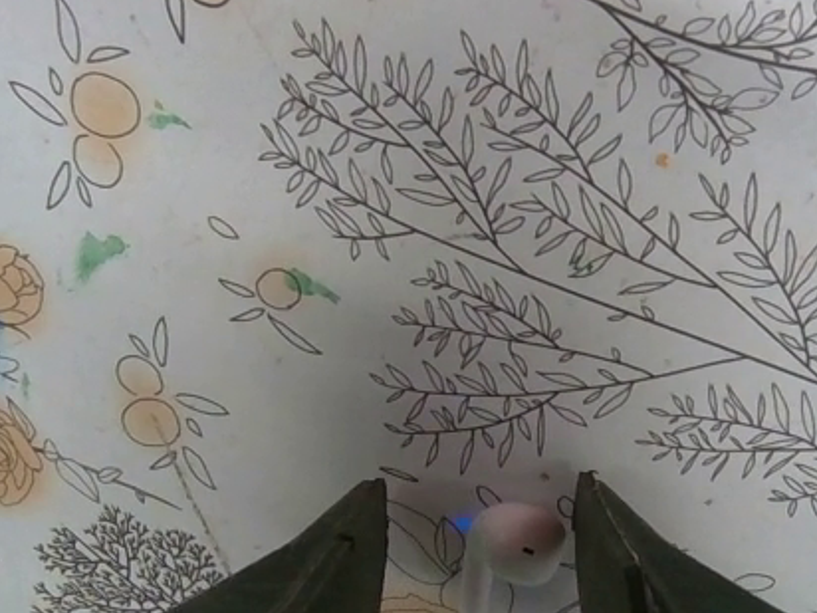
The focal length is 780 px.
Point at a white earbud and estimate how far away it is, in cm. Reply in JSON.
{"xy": [516, 538], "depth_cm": 15.6}
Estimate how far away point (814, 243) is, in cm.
12.9
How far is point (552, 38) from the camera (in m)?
0.122
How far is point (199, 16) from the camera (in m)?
0.128
